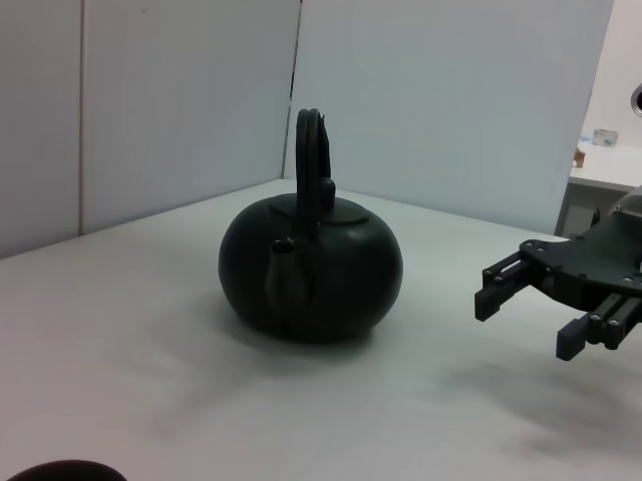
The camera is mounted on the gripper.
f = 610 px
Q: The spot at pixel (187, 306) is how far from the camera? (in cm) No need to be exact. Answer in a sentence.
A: From the lens, the spot at pixel (187, 306) is about 46 centimetres away.
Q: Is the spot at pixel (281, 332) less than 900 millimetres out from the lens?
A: Yes.
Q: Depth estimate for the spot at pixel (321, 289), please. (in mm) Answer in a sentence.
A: The spot at pixel (321, 289) lies at roughly 387 millimetres from the camera.
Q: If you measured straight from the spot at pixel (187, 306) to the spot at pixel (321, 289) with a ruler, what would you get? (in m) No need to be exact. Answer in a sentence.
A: The direct distance between the spot at pixel (187, 306) and the spot at pixel (321, 289) works out to 0.13 metres.
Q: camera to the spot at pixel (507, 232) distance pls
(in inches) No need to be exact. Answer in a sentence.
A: The spot at pixel (507, 232) sits 31 inches from the camera.
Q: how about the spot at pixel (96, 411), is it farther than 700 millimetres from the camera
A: No.
